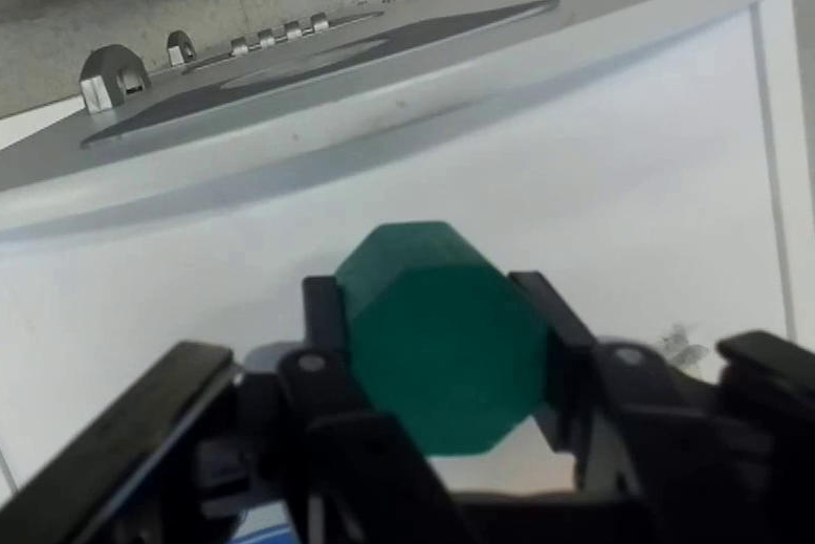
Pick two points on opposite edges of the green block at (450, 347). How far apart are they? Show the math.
True size: about 4.9 cm
Edges: (354, 250), (524, 421)
Apparent size = sqrt((524 - 354)^2 + (421 - 250)^2) = 241 px
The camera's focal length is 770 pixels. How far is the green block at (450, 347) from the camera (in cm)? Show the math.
Depth = focal length * true size / apparent size = 770 * 4.9 / 241 = 15.7 cm
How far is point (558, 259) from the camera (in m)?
0.22
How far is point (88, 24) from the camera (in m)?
1.00
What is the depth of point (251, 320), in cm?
22.6
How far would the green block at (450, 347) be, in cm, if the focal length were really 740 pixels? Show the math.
Depth = focal length * true size / apparent size = 740 * 4.9 / 241 = 15.0 cm
